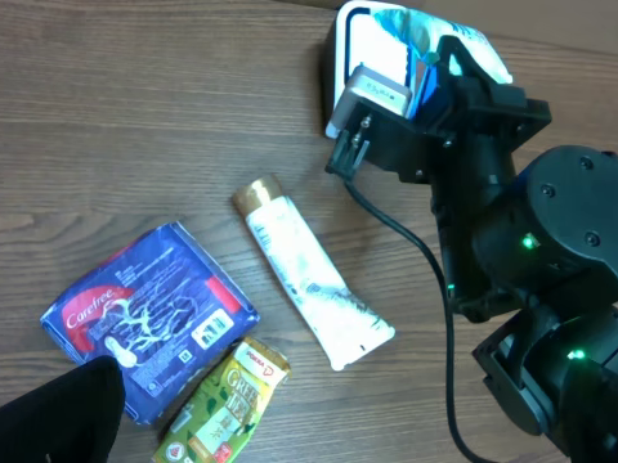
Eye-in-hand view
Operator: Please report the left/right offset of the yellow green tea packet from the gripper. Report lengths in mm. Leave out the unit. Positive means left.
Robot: 105
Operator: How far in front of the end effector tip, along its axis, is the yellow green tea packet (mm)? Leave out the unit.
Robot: 180
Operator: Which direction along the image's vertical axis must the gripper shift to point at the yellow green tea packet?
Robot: down
